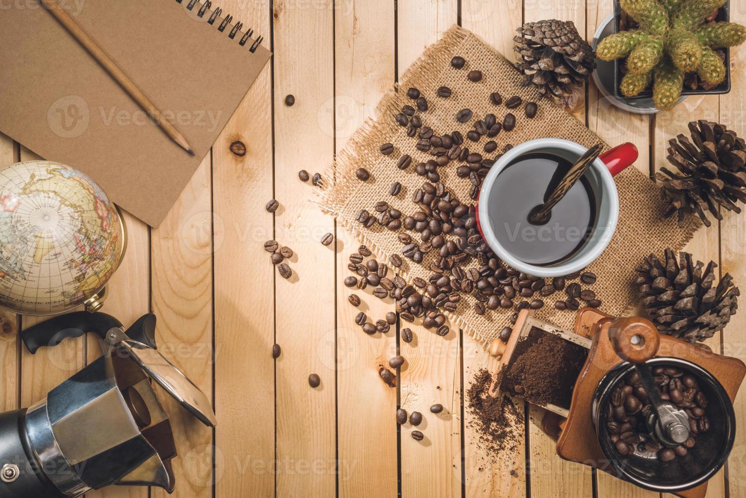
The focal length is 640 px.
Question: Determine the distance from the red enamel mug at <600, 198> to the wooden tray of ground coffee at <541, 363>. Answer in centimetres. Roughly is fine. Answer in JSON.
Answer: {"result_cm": 11}

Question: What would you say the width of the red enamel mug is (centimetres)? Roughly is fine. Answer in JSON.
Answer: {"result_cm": 8}

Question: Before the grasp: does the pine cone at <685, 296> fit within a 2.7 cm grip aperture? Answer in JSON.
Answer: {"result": false}

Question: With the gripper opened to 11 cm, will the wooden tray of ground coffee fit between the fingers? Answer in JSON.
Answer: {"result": true}

